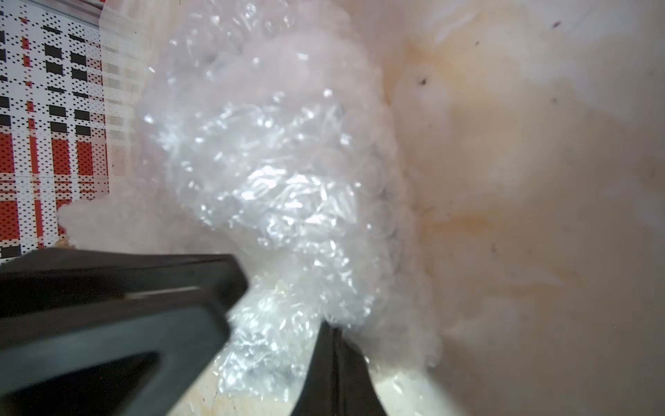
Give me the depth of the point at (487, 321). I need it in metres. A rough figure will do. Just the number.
0.08
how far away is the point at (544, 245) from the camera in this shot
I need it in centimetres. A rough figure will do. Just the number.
7
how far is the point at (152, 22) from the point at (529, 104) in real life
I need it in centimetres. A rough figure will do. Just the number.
40
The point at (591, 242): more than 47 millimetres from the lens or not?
yep
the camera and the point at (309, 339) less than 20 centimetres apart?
yep
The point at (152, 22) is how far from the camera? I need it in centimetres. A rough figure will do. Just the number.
29
